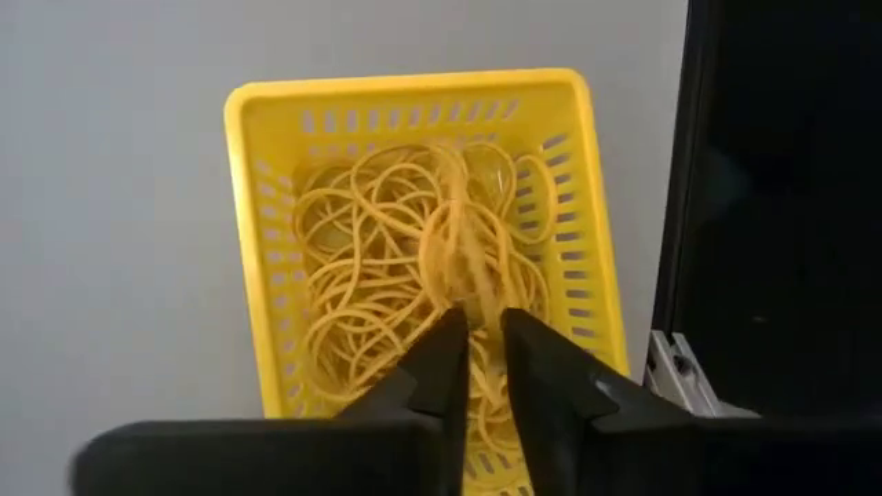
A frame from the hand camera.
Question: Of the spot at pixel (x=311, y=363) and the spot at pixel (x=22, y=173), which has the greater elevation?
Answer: spot at pixel (x=311, y=363)

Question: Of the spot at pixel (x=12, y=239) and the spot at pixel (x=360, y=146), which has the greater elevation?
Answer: spot at pixel (x=360, y=146)

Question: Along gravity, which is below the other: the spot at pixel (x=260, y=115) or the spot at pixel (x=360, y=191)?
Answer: spot at pixel (x=360, y=191)

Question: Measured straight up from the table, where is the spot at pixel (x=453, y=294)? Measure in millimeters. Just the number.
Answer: 33

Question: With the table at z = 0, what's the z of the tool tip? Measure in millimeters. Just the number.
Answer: 90

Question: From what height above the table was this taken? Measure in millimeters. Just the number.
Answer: 194

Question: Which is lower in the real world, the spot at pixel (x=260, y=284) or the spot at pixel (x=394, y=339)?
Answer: spot at pixel (x=394, y=339)

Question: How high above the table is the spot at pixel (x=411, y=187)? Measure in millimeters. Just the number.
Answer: 25

